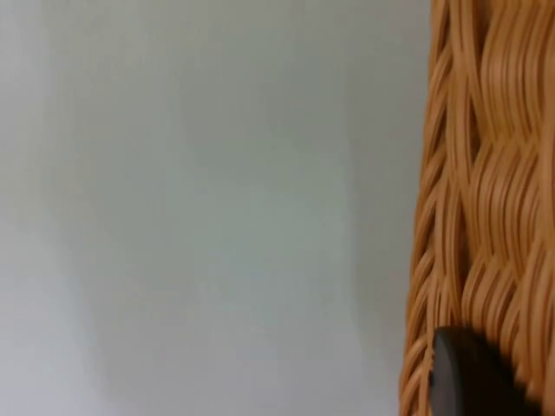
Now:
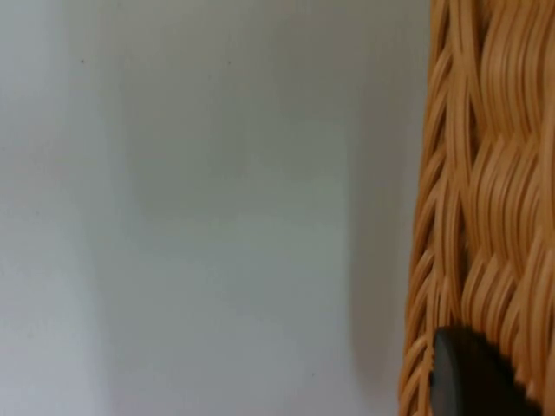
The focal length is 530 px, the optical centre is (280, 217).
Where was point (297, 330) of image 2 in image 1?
[245, 385]
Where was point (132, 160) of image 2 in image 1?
[70, 263]
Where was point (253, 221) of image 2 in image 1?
[189, 296]
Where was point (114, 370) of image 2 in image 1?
out of view
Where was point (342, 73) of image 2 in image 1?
[257, 158]
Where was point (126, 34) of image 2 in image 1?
[52, 162]
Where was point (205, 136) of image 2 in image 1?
[134, 232]
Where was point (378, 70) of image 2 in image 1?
[291, 150]
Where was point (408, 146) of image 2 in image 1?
[332, 210]
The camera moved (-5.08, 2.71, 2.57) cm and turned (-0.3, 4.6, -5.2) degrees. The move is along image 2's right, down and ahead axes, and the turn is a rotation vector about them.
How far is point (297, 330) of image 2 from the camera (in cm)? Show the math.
In image 1: (245, 385)
Lens distortion: small
With the camera's turn undone = (245, 385) rotated by (0.3, -4.6, 5.2) degrees = (187, 378)
Disparity in x = 187 - 297 = -110 px
Pixels from centre = 187 - 280 = -93 px
Depth = (focal length × move right - pixels from centre × move ahead) / disparity = (530 × (-5.08) - (-93) × 2.57) / (-110) = (-2692.4 - (-239.01)) / (-110) = -2453.39 / (-110) = 22.3 cm
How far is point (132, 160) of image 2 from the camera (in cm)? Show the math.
In image 1: (70, 263)
Lens distortion: small
With the camera's turn undone = (70, 263) rotated by (0.3, -4.6, 5.2) degrees = (16, 240)
Disparity in x = 16 - 132 = -116 px
Pixels from centre = 16 - 280 = -264 px
Depth = (focal length × move right - pixels from centre × move ahead) / disparity = (530 × (-5.08) - (-264) × 2.57) / (-116) = (-2692.4 - (-678.48)) / (-116) = -2013.92 / (-116) = 17.4 cm
